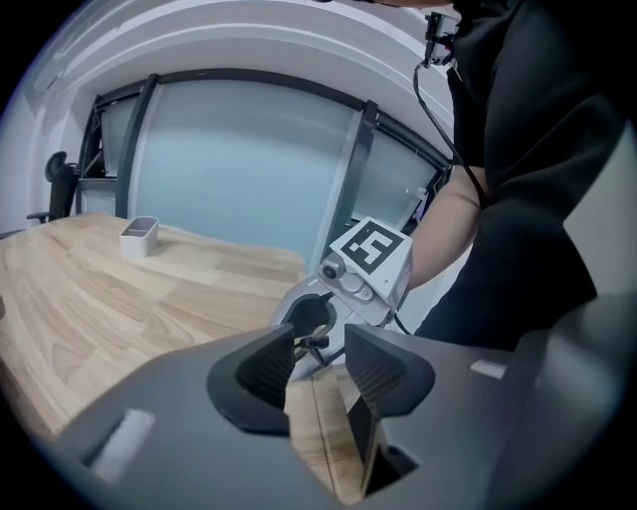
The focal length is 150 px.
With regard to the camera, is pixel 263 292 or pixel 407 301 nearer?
pixel 263 292

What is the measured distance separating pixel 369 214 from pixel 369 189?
0.215 metres

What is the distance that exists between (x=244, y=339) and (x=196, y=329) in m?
0.204

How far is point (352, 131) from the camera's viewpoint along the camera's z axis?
2.957 ft

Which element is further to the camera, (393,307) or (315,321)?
(315,321)

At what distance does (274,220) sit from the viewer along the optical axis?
100.7 cm

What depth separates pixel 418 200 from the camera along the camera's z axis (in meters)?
1.281

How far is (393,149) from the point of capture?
3.307 feet

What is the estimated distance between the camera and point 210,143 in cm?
75.3

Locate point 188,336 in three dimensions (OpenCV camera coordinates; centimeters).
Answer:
(-20.1, 13.0, 17.2)

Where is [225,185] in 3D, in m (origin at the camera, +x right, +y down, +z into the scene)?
(-0.620, -0.450, 0.867)

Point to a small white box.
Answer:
[138, 237]

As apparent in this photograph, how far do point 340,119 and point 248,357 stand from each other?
1.297 metres

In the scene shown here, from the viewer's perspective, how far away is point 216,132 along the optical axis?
28.99 inches

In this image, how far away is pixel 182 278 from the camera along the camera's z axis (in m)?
0.287

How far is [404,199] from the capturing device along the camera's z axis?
1.245 metres

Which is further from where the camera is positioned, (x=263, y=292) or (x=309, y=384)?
(x=263, y=292)

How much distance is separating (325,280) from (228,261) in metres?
0.392
